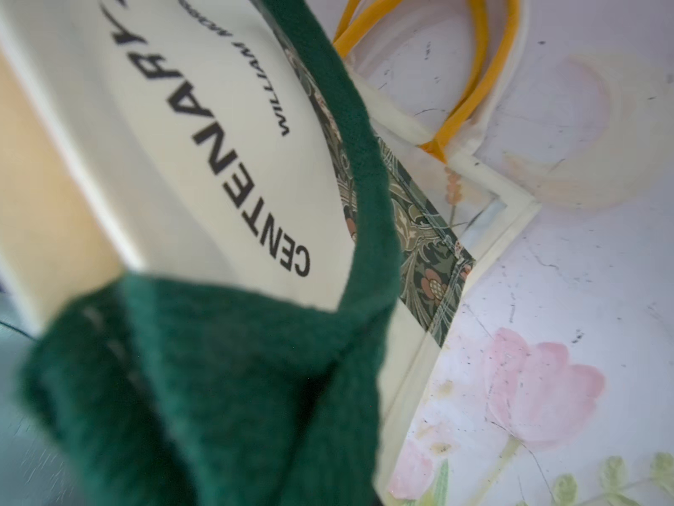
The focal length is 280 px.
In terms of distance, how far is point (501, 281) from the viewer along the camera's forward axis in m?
0.316

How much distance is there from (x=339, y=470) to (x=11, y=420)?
0.686m

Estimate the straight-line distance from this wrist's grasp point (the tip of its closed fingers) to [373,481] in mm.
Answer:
35

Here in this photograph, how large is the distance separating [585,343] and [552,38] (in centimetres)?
29.0

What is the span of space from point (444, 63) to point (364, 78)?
0.089 m

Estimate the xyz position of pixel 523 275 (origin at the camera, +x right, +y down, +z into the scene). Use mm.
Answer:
(190, 21, 312)

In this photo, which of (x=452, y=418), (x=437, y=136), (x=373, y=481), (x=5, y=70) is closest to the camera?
(x=5, y=70)

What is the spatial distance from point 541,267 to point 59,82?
37.0cm

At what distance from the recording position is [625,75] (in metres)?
0.303

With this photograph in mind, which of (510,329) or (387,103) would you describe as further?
(387,103)

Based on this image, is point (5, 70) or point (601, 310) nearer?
point (5, 70)

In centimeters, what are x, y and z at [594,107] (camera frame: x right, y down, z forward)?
(25.4, -13.5, 30.7)

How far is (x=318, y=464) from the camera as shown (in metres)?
0.061

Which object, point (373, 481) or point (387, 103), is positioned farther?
point (387, 103)

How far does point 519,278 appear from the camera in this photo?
31.3cm

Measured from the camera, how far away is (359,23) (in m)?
0.308

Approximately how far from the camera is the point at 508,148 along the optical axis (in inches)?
12.52

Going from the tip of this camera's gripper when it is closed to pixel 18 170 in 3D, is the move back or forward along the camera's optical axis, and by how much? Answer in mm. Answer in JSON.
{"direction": "back", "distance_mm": 51}

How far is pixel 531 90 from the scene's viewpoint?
316 millimetres

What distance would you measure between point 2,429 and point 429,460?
67.2 cm

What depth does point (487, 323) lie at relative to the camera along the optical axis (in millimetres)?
316

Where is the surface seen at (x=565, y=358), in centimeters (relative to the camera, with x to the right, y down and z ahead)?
(22.2, 9.6, 30.4)

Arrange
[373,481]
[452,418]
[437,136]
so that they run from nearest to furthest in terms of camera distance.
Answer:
[373,481], [437,136], [452,418]

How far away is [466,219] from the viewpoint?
293mm

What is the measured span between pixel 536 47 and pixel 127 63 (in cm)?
39.6

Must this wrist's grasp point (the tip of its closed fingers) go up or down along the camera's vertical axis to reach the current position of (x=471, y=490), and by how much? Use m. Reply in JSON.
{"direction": "down", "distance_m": 0.180}

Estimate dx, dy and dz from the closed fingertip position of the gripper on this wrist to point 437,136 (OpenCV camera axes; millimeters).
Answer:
(109, -160, 203)
